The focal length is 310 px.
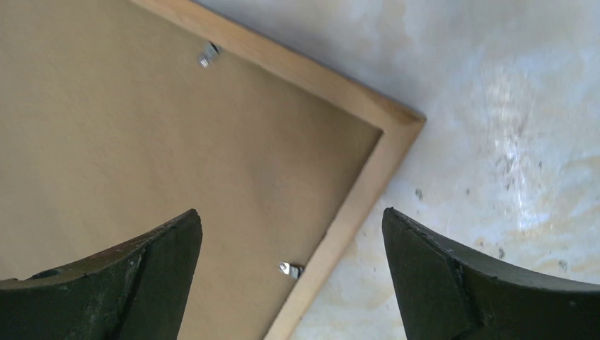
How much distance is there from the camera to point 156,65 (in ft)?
0.667

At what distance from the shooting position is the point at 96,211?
0.260 m

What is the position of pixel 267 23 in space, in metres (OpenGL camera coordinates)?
(-0.019, 0.086, -0.177)

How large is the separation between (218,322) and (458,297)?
0.221 meters

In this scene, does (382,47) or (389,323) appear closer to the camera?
(382,47)

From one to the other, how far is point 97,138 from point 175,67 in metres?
0.095

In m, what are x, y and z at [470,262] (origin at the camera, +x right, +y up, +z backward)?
(0.046, -0.025, -0.083)

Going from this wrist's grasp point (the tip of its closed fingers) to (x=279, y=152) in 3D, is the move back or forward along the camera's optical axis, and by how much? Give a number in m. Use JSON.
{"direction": "forward", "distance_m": 0.043}

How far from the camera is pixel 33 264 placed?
31.3cm

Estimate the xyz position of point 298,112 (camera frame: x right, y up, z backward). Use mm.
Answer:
(-1, 35, -179)

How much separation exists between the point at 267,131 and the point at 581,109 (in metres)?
0.161

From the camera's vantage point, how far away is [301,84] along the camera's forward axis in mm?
169

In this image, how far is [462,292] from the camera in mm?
77

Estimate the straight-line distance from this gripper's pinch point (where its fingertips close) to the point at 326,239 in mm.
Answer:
47

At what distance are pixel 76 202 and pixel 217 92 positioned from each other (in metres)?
0.178

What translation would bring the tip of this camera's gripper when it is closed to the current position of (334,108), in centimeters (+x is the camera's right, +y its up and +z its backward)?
(2.3, 5.6, -2.0)

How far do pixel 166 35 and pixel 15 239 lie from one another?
0.283m

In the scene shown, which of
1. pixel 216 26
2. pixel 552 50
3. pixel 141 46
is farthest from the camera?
pixel 141 46

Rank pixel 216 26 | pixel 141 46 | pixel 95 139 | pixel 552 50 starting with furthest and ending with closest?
pixel 95 139 → pixel 141 46 → pixel 216 26 → pixel 552 50

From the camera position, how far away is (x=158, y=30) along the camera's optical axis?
19.7 centimetres

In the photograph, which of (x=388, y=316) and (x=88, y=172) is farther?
(x=88, y=172)

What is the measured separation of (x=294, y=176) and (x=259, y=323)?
0.409ft

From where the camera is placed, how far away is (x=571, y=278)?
0.166m

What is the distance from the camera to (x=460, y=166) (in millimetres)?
167

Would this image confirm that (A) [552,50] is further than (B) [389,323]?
No

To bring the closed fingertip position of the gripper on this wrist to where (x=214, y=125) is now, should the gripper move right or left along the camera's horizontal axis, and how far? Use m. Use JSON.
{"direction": "left", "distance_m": 0.053}

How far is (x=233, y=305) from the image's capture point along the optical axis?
0.781ft
